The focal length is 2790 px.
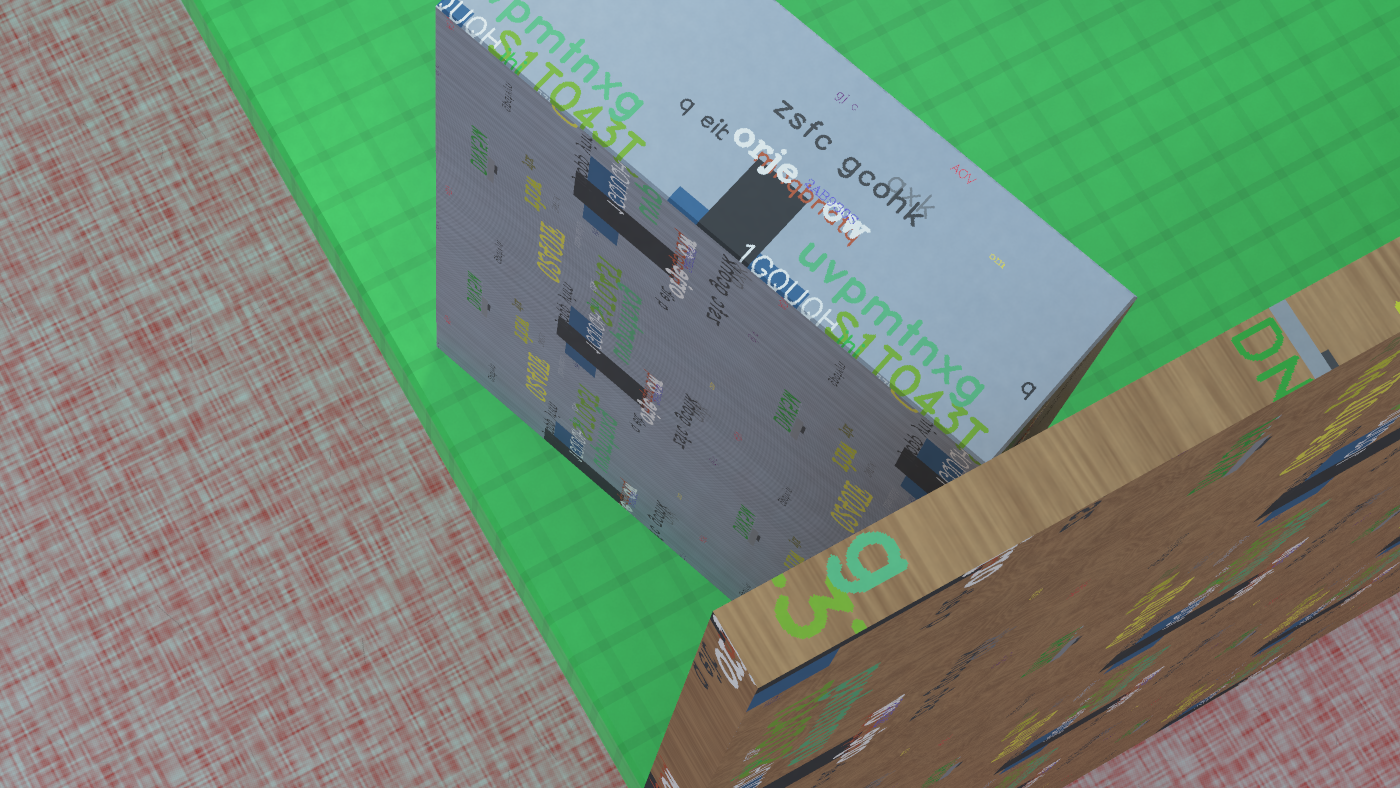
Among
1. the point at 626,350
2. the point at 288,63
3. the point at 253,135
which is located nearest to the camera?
the point at 626,350

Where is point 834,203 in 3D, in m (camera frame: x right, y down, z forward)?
(0.033, -0.047, 0.689)

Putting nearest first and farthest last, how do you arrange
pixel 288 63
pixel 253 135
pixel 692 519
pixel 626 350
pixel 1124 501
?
pixel 1124 501, pixel 626 350, pixel 692 519, pixel 288 63, pixel 253 135

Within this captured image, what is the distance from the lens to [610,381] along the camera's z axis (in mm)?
832

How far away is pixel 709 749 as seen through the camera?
0.706 metres

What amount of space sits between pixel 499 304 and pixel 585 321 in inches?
2.19

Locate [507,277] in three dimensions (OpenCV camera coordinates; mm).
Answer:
(-57, -34, 826)

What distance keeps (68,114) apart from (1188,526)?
1203 millimetres

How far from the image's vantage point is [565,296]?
80.1cm

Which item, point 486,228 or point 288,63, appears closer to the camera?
point 486,228

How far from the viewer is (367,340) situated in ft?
5.922

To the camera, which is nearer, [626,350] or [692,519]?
[626,350]

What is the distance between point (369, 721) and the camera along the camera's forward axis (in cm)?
172.8

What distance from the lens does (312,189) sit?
3.137ft

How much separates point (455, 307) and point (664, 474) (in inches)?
3.47

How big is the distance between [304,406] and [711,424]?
1.024 m

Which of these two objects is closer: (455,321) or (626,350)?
(626,350)

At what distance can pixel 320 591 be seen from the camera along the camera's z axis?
175.1 centimetres

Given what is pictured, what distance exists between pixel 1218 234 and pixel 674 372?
278 mm

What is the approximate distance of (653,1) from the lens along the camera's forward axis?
70.1 centimetres

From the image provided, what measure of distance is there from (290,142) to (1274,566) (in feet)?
1.354

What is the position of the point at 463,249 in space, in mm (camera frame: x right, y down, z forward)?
(-71, -43, 836)

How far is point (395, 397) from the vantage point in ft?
5.888
